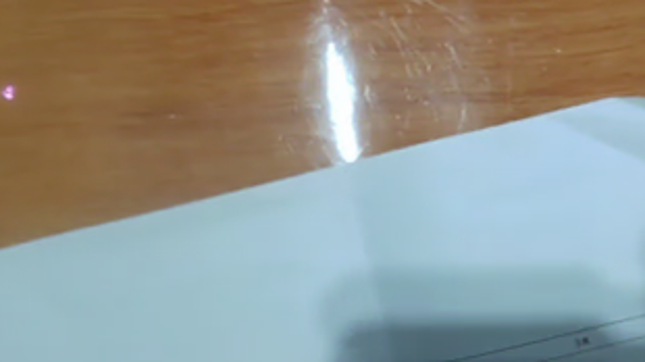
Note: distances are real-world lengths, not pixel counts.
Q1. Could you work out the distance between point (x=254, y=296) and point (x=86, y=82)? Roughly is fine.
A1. 100 millimetres

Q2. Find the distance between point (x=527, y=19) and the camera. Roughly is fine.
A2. 353 millimetres

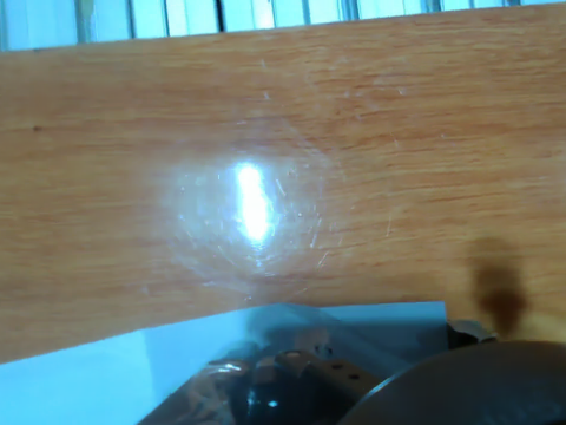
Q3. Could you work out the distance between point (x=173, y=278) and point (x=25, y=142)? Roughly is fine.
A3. 101 millimetres

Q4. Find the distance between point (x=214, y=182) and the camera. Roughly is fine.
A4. 274 millimetres

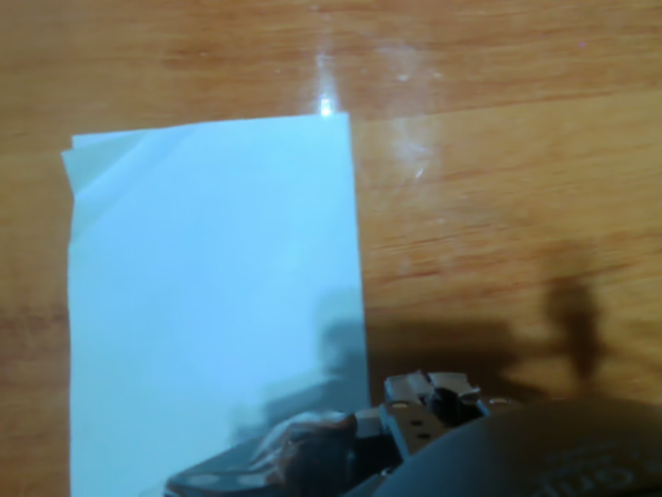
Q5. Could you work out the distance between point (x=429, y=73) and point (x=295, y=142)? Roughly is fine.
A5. 78 millimetres

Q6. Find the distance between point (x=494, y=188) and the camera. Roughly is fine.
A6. 327 millimetres

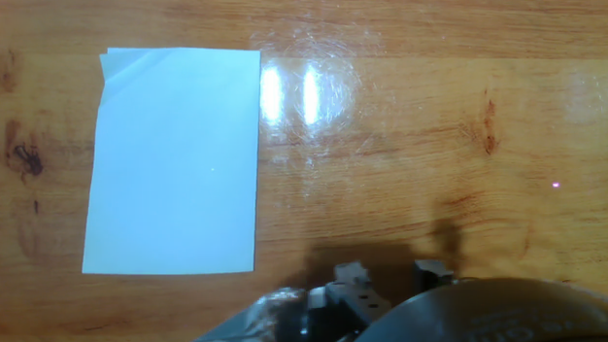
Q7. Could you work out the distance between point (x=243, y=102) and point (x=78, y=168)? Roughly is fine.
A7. 172 millimetres

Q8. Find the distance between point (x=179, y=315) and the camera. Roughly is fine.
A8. 430 millimetres

